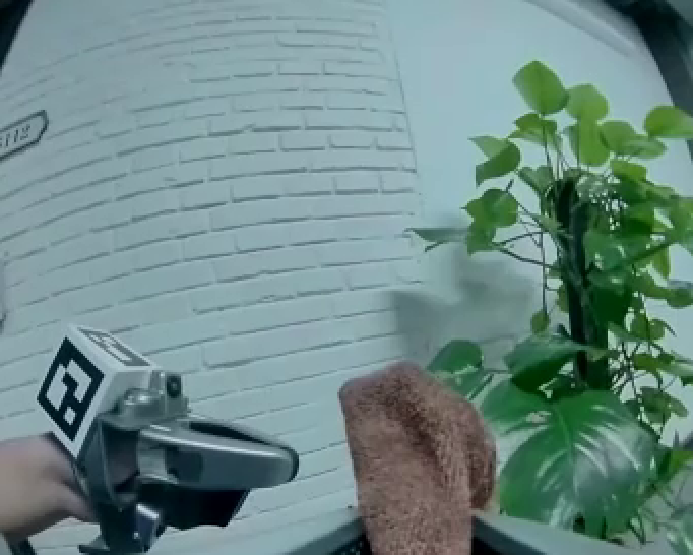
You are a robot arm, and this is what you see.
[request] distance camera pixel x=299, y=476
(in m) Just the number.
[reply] 0.666
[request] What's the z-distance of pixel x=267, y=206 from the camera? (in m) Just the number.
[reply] 0.784
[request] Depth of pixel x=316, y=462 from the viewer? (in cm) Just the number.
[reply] 68.0
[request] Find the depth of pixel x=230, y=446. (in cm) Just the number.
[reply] 17.6
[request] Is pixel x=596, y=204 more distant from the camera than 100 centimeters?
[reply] no
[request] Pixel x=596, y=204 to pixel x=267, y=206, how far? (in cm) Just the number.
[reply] 74.9
